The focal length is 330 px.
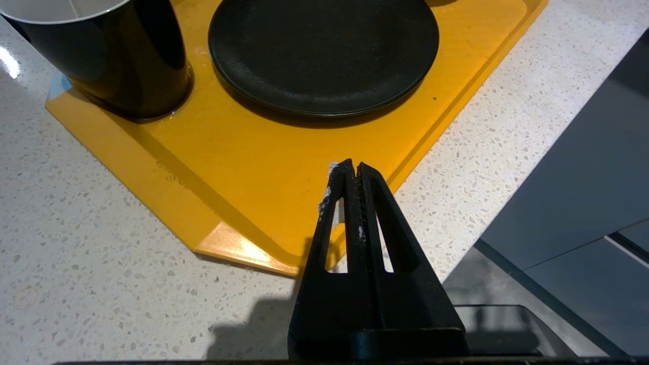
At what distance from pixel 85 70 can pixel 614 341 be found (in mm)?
1245

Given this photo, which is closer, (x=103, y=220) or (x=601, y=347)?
(x=103, y=220)

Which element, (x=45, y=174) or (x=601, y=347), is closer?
(x=45, y=174)

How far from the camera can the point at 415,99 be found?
28.4 cm

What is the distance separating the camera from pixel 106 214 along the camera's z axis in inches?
9.33

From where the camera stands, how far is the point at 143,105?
25.4cm

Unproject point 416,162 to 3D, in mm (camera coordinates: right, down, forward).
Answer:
(68, -17, 250)

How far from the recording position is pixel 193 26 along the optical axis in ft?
1.054

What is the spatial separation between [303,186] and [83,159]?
0.575ft

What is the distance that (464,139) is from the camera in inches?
10.59

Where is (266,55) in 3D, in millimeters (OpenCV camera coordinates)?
(-52, -115, 293)

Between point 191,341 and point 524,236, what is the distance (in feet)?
2.977

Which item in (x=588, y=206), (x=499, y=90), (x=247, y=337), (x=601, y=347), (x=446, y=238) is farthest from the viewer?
(x=601, y=347)

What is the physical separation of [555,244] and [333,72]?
0.798 meters

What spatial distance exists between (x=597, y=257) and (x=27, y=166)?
981 mm

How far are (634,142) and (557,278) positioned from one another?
50.0 cm

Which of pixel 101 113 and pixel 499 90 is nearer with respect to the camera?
pixel 101 113

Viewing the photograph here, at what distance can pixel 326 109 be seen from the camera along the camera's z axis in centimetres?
25.7

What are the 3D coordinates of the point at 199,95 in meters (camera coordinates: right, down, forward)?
(-0.108, -0.076, 0.283)

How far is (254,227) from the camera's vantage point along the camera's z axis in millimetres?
229

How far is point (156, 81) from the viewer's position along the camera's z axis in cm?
24.2

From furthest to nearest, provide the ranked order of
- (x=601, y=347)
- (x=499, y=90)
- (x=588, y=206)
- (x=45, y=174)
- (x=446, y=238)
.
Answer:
1. (x=601, y=347)
2. (x=588, y=206)
3. (x=499, y=90)
4. (x=45, y=174)
5. (x=446, y=238)

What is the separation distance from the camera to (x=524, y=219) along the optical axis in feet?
2.715
